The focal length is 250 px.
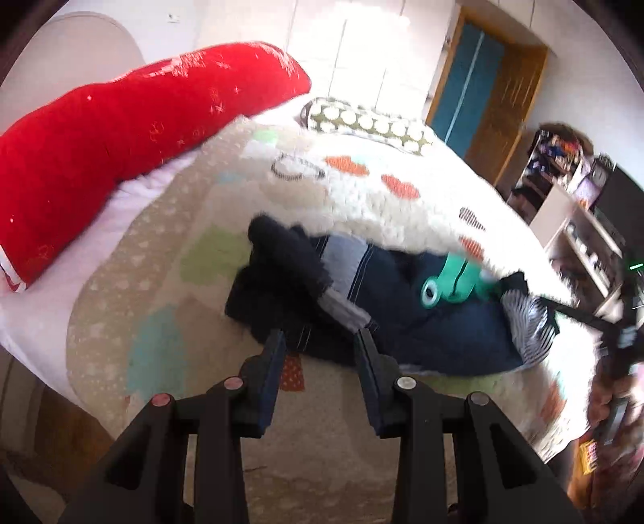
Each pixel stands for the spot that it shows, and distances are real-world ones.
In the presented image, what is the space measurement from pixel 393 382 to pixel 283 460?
5.13 inches

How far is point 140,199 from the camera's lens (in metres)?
0.30

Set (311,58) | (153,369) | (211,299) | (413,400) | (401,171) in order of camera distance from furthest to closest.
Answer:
(311,58) > (401,171) > (211,299) > (153,369) > (413,400)

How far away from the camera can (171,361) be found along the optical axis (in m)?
0.16

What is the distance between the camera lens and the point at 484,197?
558 mm

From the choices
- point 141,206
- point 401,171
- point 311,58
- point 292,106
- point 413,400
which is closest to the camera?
point 413,400

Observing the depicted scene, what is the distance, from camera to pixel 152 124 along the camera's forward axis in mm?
288

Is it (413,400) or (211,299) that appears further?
(211,299)

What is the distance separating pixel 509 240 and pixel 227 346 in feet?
1.84

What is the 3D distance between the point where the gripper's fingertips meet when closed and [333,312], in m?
0.06

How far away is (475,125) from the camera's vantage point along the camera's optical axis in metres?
2.41

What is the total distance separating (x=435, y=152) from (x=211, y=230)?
0.88 meters

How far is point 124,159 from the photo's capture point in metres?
0.27

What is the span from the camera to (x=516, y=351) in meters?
0.20

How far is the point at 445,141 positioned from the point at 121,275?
356.7 cm

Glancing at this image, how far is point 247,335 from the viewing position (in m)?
0.20

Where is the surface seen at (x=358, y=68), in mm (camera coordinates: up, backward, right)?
(1686, -1536, 320)

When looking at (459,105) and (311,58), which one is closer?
(311,58)

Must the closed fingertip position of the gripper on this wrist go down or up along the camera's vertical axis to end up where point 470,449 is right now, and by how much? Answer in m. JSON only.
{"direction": "down", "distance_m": 0.017}

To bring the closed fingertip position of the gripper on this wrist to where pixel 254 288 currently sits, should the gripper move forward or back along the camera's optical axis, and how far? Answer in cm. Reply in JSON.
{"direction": "forward", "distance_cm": 6.5}

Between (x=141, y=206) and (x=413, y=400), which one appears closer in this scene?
(x=413, y=400)

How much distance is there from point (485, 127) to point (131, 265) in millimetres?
3558

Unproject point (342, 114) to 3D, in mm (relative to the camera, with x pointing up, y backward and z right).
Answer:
(448, -607, 65)

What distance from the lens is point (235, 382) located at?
0.242ft

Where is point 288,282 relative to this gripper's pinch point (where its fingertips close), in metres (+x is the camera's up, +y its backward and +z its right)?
(0.026, -0.064, -0.024)

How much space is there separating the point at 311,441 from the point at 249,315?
0.365 ft

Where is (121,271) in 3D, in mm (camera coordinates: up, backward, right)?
(0, -203, -213)
